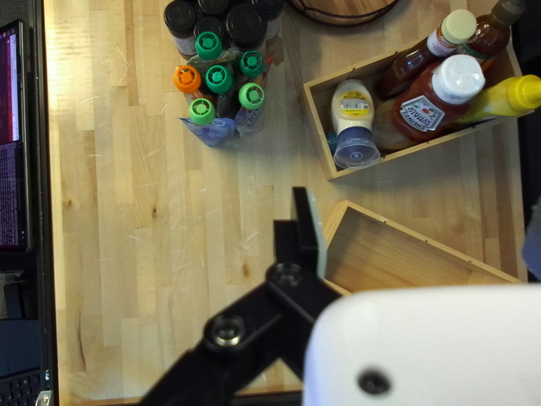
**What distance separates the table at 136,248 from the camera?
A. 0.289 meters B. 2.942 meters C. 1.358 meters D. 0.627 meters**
D. 0.627 meters

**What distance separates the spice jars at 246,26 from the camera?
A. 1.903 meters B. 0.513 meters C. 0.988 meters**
B. 0.513 meters

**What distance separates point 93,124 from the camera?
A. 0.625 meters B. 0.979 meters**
A. 0.625 meters

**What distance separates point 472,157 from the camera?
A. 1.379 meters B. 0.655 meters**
B. 0.655 meters

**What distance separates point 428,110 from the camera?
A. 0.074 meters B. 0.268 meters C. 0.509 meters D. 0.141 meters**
C. 0.509 meters

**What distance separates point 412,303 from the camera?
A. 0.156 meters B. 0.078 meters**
B. 0.078 meters

